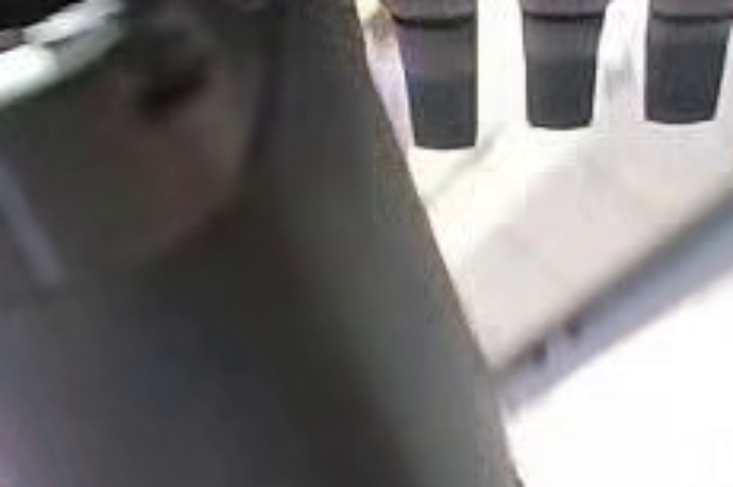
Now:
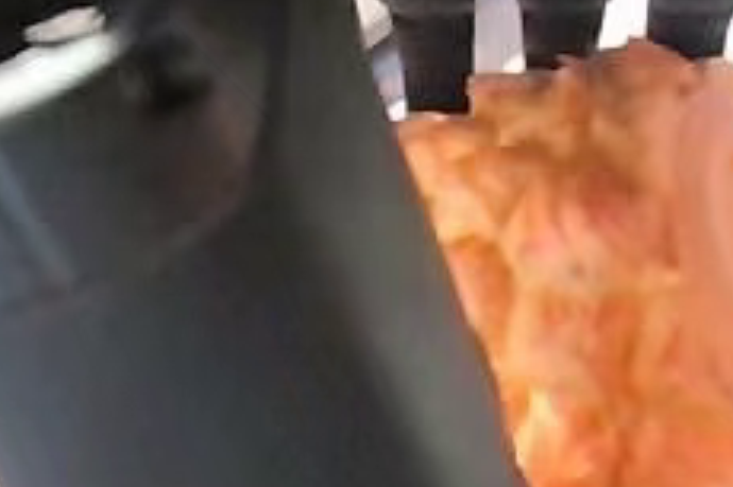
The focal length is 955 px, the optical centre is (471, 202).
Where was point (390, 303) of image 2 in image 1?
on the gripper
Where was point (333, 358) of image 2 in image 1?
on the gripper
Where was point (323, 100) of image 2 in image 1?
on the gripper
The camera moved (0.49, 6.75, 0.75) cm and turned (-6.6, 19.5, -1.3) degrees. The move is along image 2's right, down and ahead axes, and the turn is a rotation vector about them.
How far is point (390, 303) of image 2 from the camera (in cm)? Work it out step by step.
Match in image 1: it moves with the camera, so can't triangulate
Depth ≈ 6.9 cm
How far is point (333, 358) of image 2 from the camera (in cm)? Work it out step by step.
Match in image 1: it moves with the camera, so can't triangulate
Depth ≈ 6.4 cm
